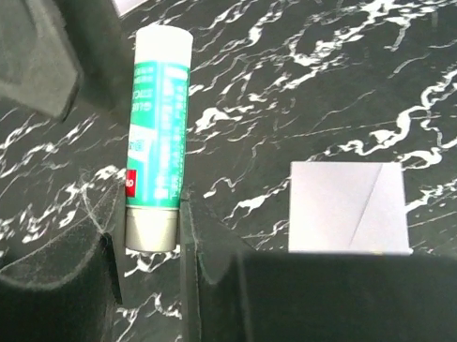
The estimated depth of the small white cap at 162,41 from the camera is 13.4 cm.
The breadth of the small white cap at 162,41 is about 1.2 cm.
